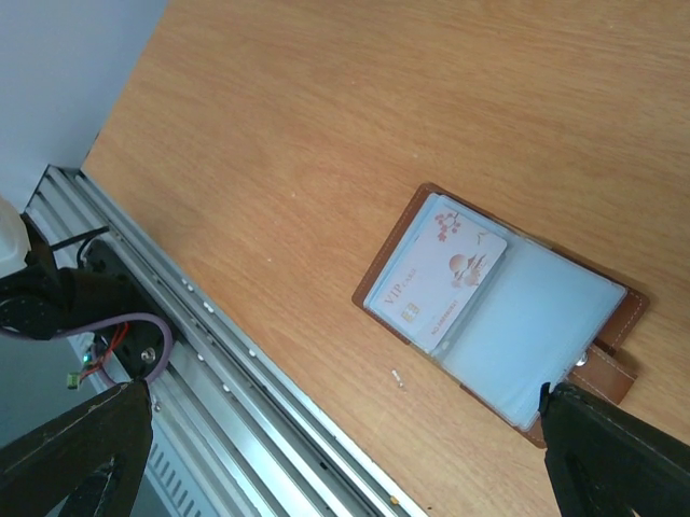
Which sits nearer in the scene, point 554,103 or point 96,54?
point 554,103

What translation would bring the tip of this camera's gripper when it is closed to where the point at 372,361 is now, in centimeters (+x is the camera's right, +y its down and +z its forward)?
(2.1, 4.2, 21.0)

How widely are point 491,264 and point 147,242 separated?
0.375 metres

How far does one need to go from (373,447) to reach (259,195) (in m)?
0.238

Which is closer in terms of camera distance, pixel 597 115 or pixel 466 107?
pixel 597 115

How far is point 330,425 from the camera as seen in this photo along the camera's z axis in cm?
31.4

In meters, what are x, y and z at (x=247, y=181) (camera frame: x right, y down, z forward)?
(-0.091, -0.072, 0.410)

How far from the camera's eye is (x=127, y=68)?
2.051ft

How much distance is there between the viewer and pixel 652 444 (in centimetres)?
6.3

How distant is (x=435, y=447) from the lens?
0.889 feet

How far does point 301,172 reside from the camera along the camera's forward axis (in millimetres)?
377

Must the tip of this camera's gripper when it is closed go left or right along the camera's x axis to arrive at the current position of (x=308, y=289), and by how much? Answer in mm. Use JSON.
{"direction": "left", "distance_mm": 28}

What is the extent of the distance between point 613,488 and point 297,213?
0.321m

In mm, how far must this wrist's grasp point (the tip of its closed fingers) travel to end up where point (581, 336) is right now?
183

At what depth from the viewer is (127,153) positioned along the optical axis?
1.745ft

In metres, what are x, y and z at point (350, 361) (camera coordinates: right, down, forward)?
(0.007, 0.078, 0.314)

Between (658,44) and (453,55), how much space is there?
130 millimetres

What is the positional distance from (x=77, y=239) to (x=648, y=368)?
18.89 inches

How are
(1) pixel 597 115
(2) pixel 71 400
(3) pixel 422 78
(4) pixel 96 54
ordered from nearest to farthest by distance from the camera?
1. (1) pixel 597 115
2. (3) pixel 422 78
3. (2) pixel 71 400
4. (4) pixel 96 54

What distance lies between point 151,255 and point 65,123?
31.1 cm

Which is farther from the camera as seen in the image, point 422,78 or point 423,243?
point 422,78

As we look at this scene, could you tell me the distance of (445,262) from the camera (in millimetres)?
283

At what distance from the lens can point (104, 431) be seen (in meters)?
0.077

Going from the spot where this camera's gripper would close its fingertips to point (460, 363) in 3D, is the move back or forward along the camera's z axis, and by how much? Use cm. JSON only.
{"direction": "forward", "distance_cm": 16.6}

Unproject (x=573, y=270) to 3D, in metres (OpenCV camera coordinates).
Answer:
(0.131, 0.009, 0.238)

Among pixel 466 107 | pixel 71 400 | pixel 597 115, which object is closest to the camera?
pixel 597 115

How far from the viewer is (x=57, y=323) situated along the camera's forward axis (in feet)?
1.234
